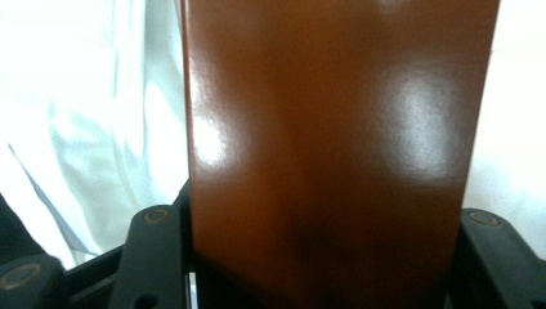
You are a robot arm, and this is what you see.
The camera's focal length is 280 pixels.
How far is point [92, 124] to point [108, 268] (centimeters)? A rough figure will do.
Around 9 cm
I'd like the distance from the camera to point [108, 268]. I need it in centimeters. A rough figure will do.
Around 7 cm
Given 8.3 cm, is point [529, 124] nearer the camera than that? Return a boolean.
False
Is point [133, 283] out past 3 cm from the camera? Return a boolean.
True
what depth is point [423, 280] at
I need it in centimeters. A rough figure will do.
Around 7 cm
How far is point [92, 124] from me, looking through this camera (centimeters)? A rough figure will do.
Around 13 cm
